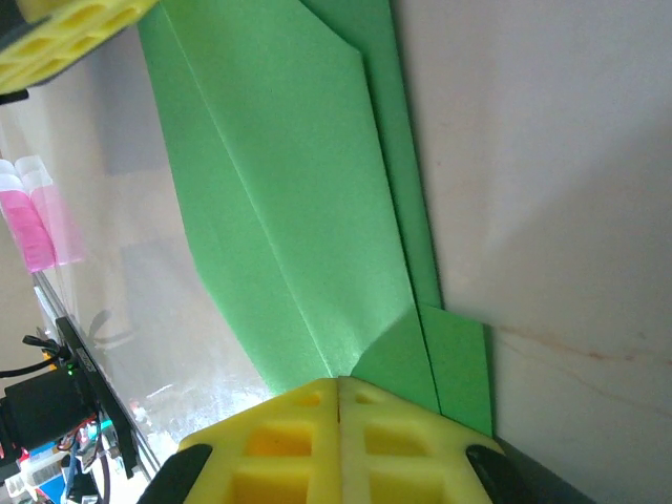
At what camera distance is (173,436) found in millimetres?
231

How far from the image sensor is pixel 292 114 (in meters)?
0.083

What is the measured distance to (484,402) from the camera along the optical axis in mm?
67

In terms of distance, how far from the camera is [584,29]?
0.045 metres

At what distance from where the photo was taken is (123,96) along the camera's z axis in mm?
151

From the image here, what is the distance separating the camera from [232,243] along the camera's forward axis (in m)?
0.117

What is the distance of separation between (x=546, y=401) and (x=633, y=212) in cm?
2.9

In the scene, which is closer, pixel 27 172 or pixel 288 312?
pixel 288 312

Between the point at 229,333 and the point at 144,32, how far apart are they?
96mm

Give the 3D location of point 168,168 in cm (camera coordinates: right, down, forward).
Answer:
(-5.5, -2.8, 13.8)

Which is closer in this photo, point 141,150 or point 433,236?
point 433,236

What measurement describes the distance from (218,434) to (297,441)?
0.014 m

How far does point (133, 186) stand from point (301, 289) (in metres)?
0.111

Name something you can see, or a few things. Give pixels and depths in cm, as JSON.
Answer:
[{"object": "paper", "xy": [285, 210], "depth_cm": 9.3}]

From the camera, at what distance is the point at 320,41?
71mm

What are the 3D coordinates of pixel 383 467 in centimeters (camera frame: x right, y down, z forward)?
(0.7, 3.1, 5.8)

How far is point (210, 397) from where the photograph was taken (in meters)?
0.167

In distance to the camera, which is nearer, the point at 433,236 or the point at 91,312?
the point at 433,236
